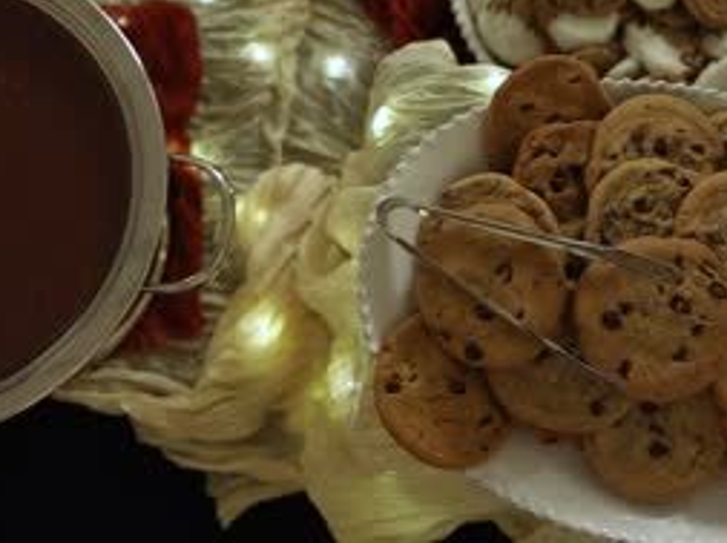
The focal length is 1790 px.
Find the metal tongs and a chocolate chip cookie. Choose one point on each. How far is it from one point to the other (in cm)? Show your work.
Metal tongs: at (530, 239), depth: about 77.7 cm
Chocolate chip cookie: at (659, 320), depth: about 77.2 cm
Offset in the image plane: about 6.5 cm
Depth offset = 77.7 - 77.2 = 0.5 cm
Straight-line distance = sqrt(offset in the image plane^2 + depth offset^2) = sqrt(6.5^2 + 0.5^2) = 6.5 cm
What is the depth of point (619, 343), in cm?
77.5
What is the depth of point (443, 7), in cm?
101.8
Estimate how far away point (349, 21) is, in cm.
103.0
